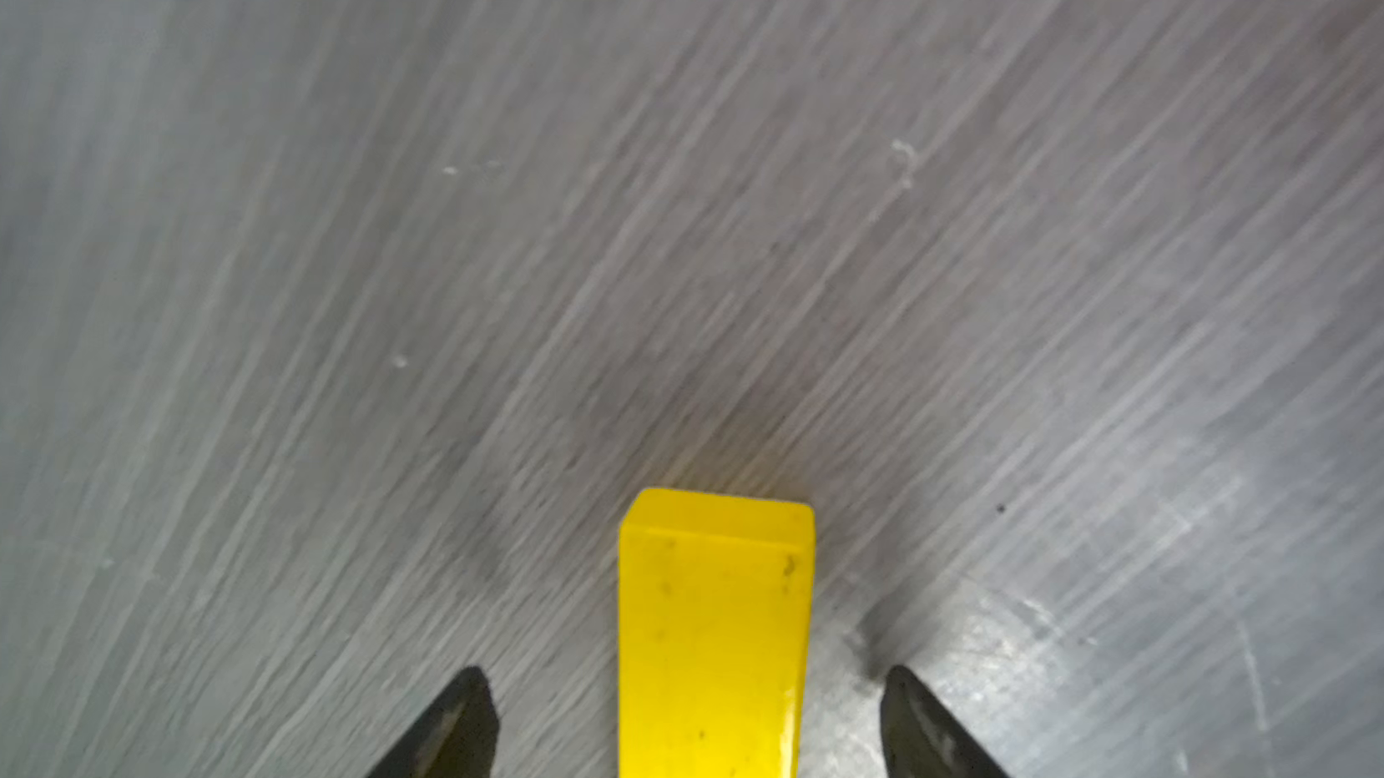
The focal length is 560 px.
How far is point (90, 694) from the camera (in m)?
0.146
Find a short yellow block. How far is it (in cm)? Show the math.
Pixel: (714, 558)
Edges: (619, 679), (803, 682)
Span in pixels = sqrt((803 - 619)^2 + (682 - 679)^2) = 184 px
Physical span: about 3.0 cm
Distance = focal length * physical span / span in pixels = 560 * 3.0 / 184 = 9.1 cm
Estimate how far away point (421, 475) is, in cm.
11.2
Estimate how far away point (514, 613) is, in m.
0.115
